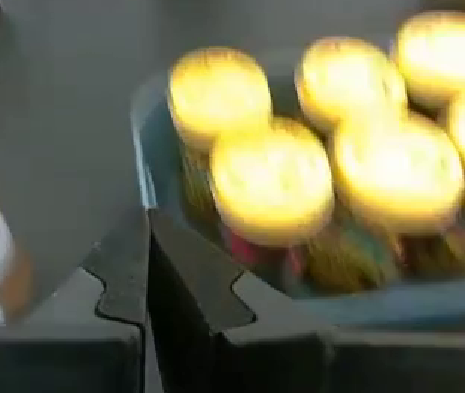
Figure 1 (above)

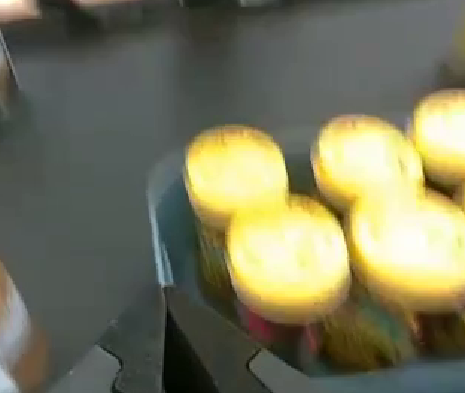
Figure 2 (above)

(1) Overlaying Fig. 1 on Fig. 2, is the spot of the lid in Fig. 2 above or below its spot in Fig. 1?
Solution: below
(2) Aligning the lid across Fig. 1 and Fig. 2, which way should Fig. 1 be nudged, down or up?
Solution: down
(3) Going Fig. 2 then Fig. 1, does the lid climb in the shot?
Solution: yes
